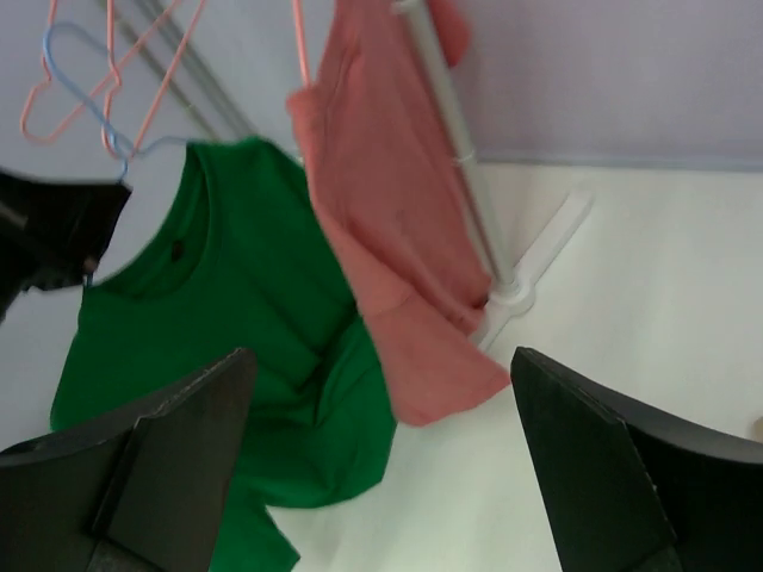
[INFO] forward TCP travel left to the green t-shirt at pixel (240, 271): 26 centimetres
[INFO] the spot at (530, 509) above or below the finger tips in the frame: Below
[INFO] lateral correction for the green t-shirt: Left
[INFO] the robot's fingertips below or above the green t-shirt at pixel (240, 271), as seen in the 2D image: Below
